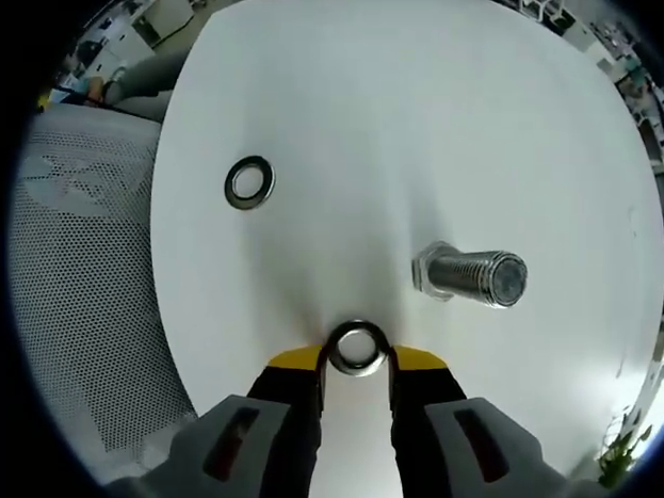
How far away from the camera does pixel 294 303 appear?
0.128 meters

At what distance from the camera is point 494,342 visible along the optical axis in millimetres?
115

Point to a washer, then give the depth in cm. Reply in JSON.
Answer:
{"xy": [357, 349], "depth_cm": 12.2}

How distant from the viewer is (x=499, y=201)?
120mm

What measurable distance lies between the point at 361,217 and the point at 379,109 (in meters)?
0.079

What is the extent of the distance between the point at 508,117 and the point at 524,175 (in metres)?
0.055

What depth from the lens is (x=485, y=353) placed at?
115mm

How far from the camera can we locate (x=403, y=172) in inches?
5.00

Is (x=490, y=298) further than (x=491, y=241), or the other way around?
(x=491, y=241)

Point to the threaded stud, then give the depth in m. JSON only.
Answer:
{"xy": [471, 275], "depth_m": 0.068}

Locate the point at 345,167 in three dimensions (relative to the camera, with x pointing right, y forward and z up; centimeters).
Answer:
(0.8, 13.0, 4.9)

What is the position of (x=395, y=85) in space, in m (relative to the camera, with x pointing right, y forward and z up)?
(0.045, 0.131, 0.122)

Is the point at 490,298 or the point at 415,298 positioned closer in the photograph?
the point at 490,298

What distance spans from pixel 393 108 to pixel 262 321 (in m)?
0.165

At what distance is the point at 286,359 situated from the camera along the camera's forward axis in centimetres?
8.8

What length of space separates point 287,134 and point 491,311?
180 mm

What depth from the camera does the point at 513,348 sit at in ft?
0.370

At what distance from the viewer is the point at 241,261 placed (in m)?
0.132
